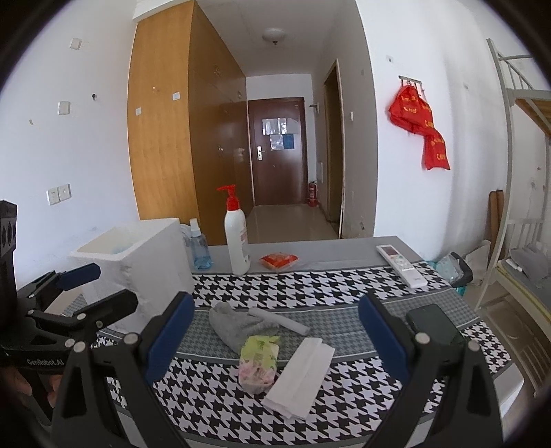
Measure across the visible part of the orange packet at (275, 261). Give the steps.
Actual span ≈ 8.9 cm
Edges: (260, 261), (297, 261)
Apparent span = 297 - 260 = 37 px
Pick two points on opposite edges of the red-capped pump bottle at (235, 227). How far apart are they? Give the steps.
Actual span ≈ 19.8 cm
Edges: (228, 185), (243, 274)
Apparent span = sqrt((243 - 228)^2 + (274 - 185)^2) = 90 px
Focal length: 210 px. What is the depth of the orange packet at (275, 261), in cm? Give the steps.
Depth = focal length * actual span / apparent span = 210 * 8.9 / 37 = 50.5 cm
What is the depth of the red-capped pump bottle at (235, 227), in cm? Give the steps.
Depth = focal length * actual span / apparent span = 210 * 19.8 / 90 = 46.2 cm
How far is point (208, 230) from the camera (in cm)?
168.5
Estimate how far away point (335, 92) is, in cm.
222.0
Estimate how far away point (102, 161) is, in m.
1.026
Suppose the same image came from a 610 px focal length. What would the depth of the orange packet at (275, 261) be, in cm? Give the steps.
Depth = focal length * actual span / apparent span = 610 * 8.9 / 37 = 146.7 cm
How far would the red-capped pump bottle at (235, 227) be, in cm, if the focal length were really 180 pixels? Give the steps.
Depth = focal length * actual span / apparent span = 180 * 19.8 / 90 = 39.6 cm
